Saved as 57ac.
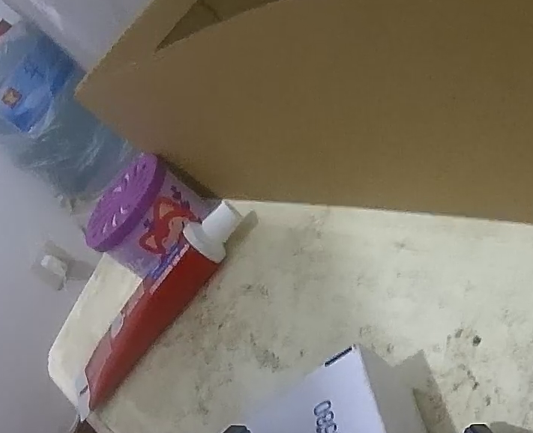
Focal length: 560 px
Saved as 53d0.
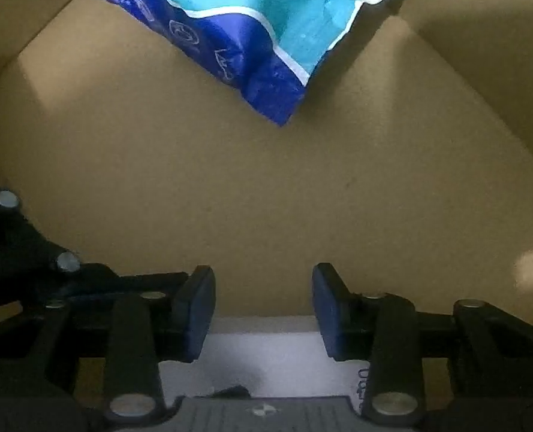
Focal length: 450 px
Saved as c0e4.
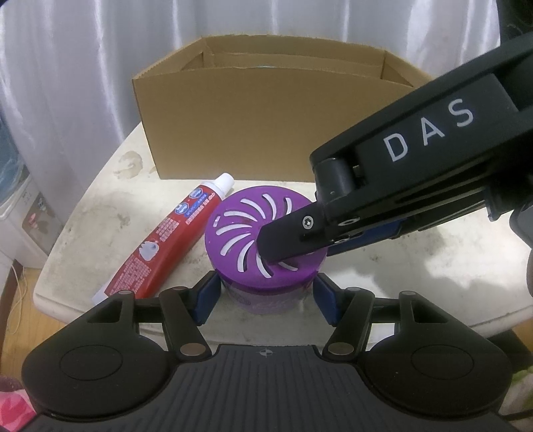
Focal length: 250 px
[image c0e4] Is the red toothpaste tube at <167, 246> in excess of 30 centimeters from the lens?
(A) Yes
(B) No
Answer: B
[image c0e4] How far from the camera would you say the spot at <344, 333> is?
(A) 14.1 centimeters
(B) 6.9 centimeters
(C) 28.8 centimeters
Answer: B
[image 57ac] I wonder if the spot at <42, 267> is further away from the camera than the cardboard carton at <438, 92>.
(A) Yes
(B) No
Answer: A
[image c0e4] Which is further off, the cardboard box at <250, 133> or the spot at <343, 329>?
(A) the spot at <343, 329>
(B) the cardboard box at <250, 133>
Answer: B
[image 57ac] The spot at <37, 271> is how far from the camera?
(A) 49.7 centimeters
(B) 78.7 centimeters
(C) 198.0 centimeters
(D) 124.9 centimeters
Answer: D
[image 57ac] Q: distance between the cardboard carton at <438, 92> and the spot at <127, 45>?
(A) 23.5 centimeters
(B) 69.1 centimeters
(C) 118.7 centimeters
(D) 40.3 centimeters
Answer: A
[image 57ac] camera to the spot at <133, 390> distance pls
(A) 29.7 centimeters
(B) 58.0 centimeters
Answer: A
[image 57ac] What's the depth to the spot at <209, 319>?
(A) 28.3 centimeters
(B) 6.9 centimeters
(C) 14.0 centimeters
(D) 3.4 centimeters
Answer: A
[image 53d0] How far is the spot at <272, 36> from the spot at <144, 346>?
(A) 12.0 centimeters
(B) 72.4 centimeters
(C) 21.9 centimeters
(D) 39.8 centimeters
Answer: A
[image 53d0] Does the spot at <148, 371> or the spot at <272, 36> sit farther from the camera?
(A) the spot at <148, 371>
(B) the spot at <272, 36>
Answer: B
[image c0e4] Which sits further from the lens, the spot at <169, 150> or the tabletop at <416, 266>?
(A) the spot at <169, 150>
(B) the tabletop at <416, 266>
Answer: A
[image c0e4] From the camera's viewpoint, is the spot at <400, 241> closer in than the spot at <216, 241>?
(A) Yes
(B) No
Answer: B
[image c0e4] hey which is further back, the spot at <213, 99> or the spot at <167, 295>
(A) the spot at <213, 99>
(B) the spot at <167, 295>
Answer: A
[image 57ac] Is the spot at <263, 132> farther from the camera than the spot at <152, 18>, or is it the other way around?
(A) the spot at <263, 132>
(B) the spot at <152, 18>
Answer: B
